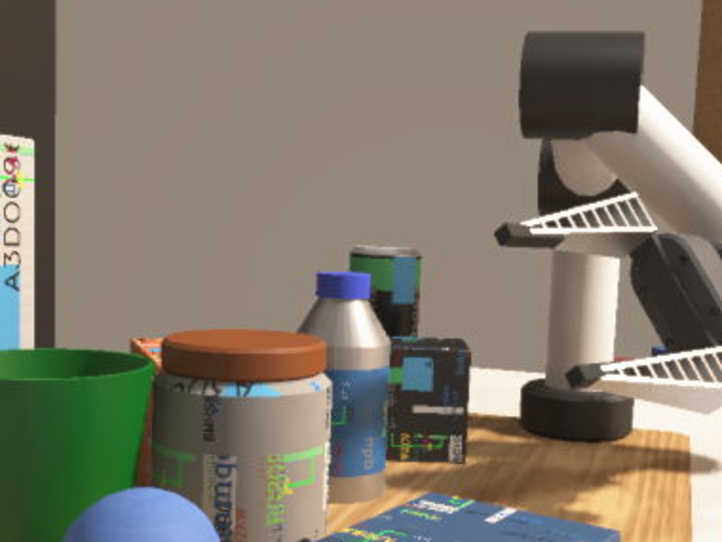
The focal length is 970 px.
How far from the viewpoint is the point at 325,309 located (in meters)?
0.533

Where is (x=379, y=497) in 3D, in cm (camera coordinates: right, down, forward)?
(1.0, 12.7, 54.0)

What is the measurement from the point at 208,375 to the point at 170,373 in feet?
0.083

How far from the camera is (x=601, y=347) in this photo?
70.7 cm

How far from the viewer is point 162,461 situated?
434 millimetres

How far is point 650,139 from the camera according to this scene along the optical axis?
58.8 centimetres

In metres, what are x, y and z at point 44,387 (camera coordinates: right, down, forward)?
(-0.120, 0.045, 0.381)

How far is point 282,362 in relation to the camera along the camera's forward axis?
0.425 metres

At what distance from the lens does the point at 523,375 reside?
1.008 metres

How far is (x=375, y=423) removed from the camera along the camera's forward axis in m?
0.532

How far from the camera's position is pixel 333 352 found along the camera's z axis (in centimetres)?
52.1

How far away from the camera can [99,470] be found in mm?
400

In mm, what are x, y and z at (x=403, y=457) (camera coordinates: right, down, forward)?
(27, 120, 622)
